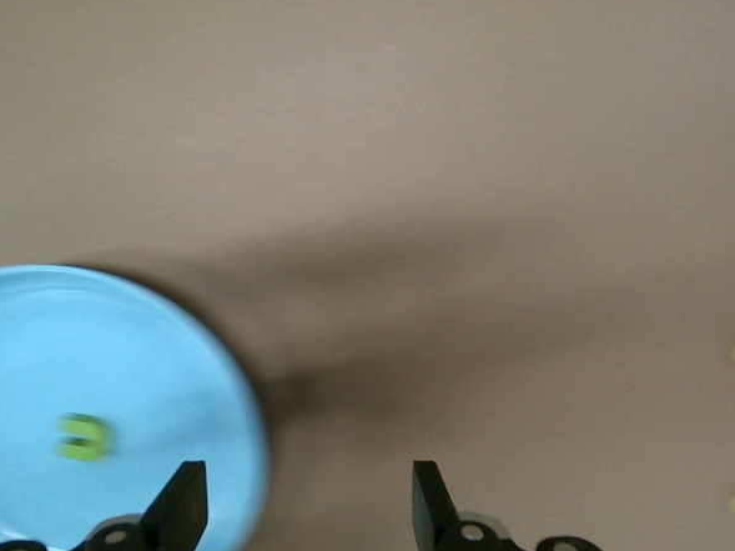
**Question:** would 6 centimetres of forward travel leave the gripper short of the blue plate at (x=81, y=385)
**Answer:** yes

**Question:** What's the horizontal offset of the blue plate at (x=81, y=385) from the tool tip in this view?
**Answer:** left 12.6 centimetres

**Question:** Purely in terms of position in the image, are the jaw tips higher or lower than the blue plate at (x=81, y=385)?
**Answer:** lower

